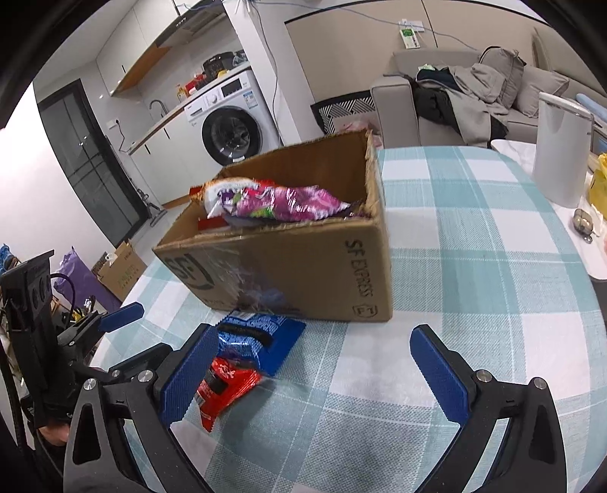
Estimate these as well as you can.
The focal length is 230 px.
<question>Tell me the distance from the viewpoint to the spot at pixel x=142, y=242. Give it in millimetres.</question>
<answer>1920 millimetres or so.</answer>
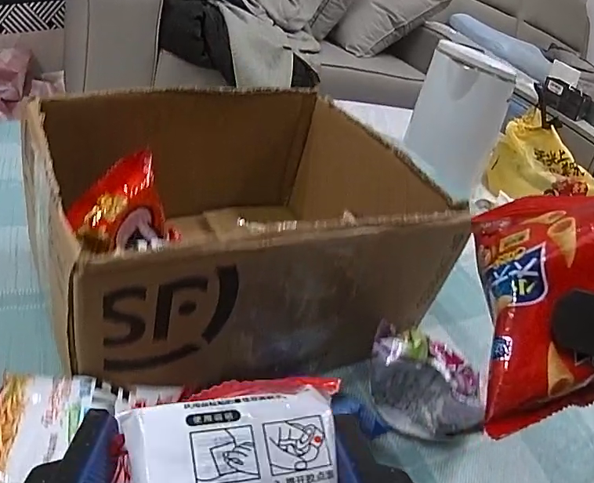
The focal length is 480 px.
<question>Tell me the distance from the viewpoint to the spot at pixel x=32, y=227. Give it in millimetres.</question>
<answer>253 millimetres or so.</answer>
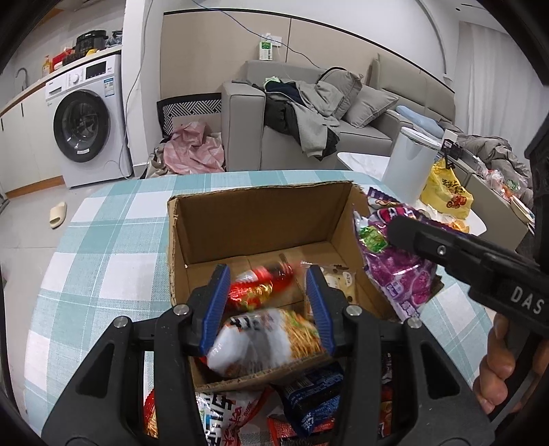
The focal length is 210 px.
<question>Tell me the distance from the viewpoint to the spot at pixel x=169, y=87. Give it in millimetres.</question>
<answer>1478 millimetres or so.</answer>
